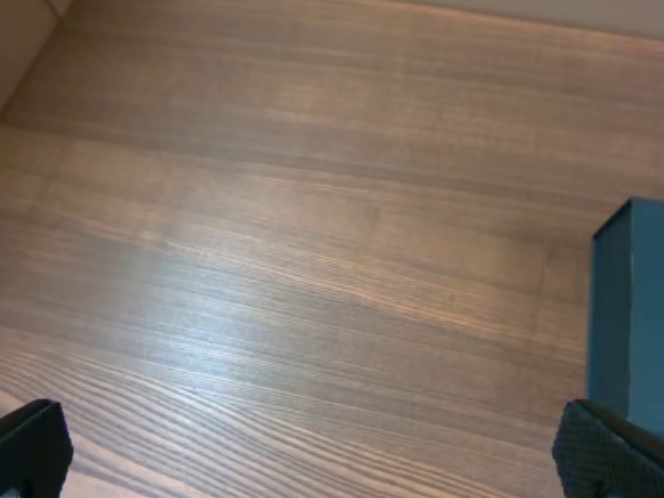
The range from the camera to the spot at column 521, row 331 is 468 mm.
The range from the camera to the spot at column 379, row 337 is 474 mm.
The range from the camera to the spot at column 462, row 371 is 458 mm.
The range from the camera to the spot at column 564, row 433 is 97 mm.
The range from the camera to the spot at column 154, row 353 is 482 mm.
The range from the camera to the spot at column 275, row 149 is 561 mm.
